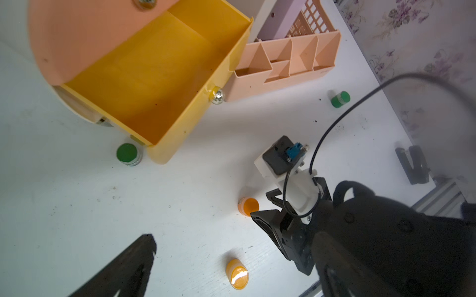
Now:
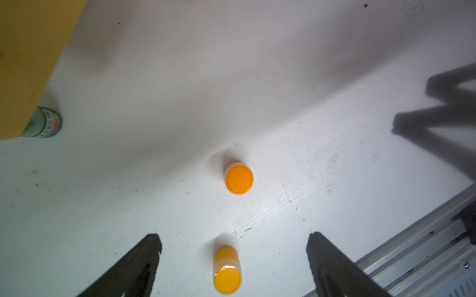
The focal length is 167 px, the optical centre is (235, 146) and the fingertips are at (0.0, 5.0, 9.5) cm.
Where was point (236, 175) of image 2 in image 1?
[250, 204]
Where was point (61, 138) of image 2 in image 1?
[139, 168]
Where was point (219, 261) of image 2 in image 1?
[230, 269]
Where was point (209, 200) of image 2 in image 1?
[227, 222]
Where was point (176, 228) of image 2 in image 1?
[202, 240]
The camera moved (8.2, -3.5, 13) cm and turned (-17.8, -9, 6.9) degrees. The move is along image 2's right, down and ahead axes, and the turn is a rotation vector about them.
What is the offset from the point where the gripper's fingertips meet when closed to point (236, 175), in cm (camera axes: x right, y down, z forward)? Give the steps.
Match in image 1: (250, 204)
Lens distortion: small
Without the rotation = (250, 204) rotated by (17.8, 9, -6.9) degrees = (279, 147)
Parallax in x = 279 - 236 = 43 px
Pixels from centre = 279 - 235 = 44 px
Depth = (focal length * move right - pixels from centre * move ahead) / parallax = (167 * 8.2 - 44 * 13) / 43 = (1369.4 - 572) / 43 = 797.4 / 43 = 18.5 cm
Right of the camera ≈ 0.2 cm
Down from the camera ≈ 3.1 cm
From the fingertips = (right, down, depth) - fingertips = (0.2, 3.1, 18.5) - (0.0, 5.0, 9.5) = (0.2, -1.9, 9.0) cm
Between the fingers? no
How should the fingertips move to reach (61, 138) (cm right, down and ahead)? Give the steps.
Match in image 1: (139, 168)
Lens distortion: small
Without the rotation = (139, 168) rotated by (17.8, 9, -6.9) degrees = (171, 125)
Parallax in x = 171 - 61 = 110 px
Pixels from centre = 171 - 235 = -64 px
Depth = (focal length * move right - pixels from centre * move ahead) / parallax = (167 * 8.2 - (-64) * 13) / 110 = (1369.4 - (-832)) / 110 = 2201.4 / 110 = 20.0 cm
Right of the camera = (x - centre x) * depth / focal length = (61 - 235) * 20.0 / 167 = -20.8 cm
Down from the camera = (y - centre y) * depth / focal length = (138 - 146) * 20.0 / 167 = -1.0 cm
From the fingertips = (right, down, depth) - fingertips = (-20.8, -1.0, 20.0) - (0.0, 5.0, 9.5) = (-20.8, -6.0, 10.5) cm
Between the fingers? no
